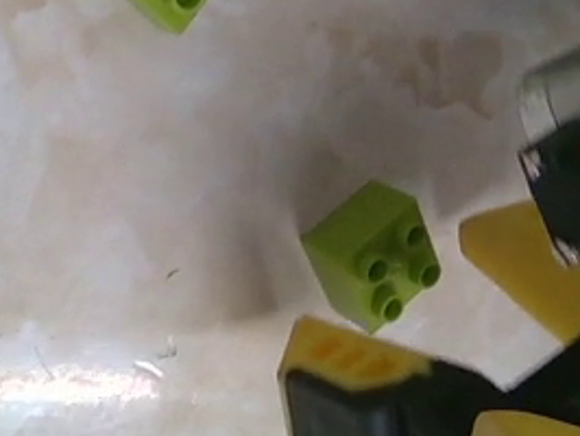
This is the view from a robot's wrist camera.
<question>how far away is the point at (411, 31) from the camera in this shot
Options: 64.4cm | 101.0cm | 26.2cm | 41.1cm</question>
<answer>26.2cm</answer>
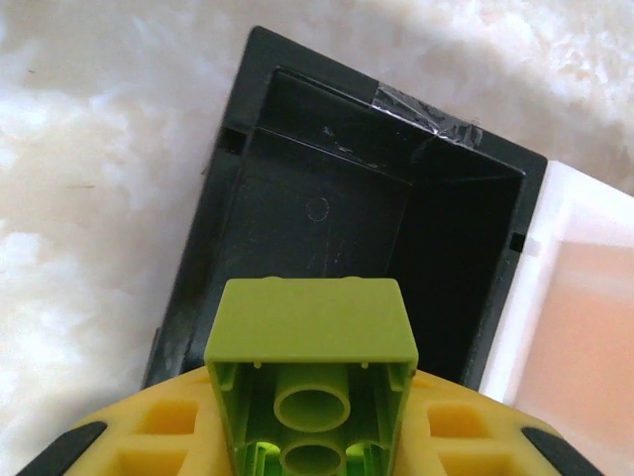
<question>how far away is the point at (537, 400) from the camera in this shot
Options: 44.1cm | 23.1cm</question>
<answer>23.1cm</answer>
